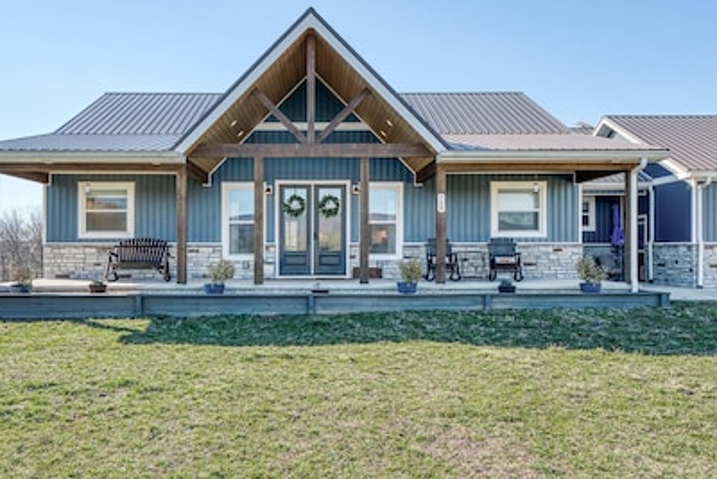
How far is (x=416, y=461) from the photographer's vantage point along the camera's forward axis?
3542mm

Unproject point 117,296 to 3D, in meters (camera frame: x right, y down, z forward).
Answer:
(-3.75, 0.89, 8.13)

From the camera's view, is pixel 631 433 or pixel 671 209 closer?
pixel 631 433

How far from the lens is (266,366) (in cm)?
564

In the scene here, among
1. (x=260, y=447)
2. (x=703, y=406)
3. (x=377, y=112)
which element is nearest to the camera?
(x=260, y=447)

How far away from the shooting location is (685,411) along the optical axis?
4324 millimetres

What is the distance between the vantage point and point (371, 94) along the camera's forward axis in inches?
366

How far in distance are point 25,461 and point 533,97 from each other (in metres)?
13.8

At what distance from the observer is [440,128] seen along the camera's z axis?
1241 cm

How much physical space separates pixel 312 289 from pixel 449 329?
8.10 feet

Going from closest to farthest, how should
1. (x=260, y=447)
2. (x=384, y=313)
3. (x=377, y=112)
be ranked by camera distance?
1. (x=260, y=447)
2. (x=384, y=313)
3. (x=377, y=112)

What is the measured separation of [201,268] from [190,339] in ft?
16.0

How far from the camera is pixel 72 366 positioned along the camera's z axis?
5.68m

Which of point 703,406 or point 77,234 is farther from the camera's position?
point 77,234

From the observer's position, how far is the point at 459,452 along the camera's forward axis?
3.67 metres

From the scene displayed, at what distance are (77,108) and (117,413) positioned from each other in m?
11.3

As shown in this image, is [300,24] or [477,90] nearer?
[300,24]

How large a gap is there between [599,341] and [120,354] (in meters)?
5.86

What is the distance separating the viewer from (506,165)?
1050 centimetres

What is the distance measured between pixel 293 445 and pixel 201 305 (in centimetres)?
473

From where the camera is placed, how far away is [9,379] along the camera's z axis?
529cm

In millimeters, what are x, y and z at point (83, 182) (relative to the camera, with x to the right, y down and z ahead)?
(-6021, -1270, 11401)

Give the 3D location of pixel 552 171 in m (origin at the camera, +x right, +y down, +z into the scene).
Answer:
(4.22, -1.49, 11.11)
